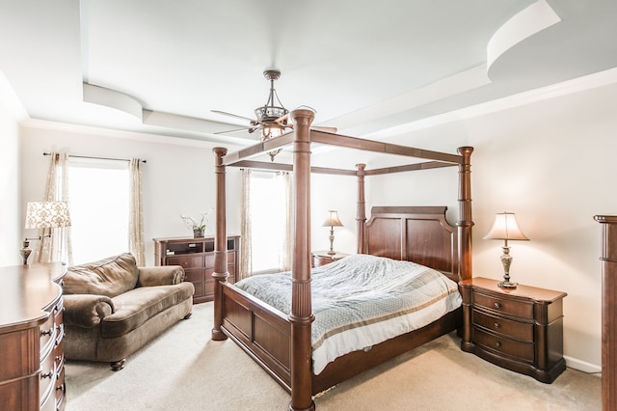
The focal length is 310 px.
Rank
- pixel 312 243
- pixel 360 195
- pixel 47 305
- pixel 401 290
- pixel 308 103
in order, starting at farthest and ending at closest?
pixel 312 243, pixel 360 195, pixel 308 103, pixel 401 290, pixel 47 305

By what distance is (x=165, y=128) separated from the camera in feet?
14.6

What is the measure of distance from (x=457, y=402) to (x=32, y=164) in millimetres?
5460

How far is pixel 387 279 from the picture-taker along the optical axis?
3428 mm

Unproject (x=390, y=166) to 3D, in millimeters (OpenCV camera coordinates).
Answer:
(1213, -575, 4492)

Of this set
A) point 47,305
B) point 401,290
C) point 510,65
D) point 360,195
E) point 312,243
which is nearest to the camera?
point 47,305

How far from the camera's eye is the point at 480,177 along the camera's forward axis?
3.50 metres

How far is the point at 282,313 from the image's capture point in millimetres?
2457

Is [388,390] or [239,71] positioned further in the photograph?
[239,71]

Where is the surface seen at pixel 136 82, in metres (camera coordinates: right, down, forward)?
(-1.87, -1.33, 3.31)

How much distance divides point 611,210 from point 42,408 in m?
4.17

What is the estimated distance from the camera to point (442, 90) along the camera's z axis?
3219mm

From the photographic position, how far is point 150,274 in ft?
12.8

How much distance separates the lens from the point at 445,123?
12.6 feet

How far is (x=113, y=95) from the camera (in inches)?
139

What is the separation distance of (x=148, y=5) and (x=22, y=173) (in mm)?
3407

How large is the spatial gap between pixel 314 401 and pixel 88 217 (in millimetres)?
4054

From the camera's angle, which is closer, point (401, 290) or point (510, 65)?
point (510, 65)

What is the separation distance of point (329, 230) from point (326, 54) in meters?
3.48

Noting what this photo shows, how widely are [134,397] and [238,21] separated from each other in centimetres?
295

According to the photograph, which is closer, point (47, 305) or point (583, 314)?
point (47, 305)

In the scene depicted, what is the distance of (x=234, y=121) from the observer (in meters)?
4.74

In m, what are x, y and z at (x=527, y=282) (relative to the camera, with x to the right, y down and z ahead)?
(2.24, 0.78, 3.12)
